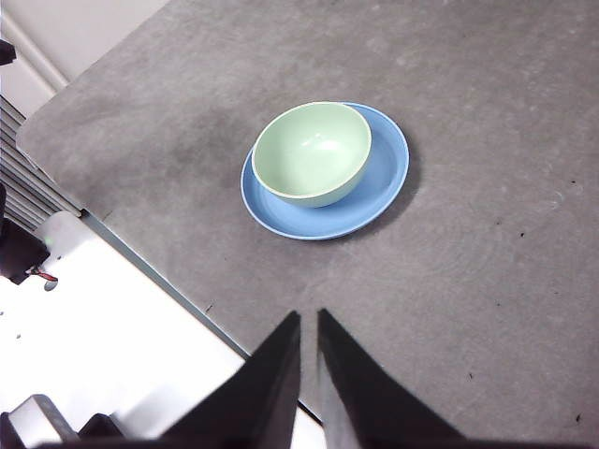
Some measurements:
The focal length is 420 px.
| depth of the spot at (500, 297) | 38.7 centimeters |
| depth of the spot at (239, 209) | 52.0 centimeters |
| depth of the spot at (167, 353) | 44.2 centimeters |
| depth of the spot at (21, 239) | 51.2 centimeters |
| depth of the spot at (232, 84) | 64.4 centimeters |
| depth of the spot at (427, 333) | 38.7 centimeters |
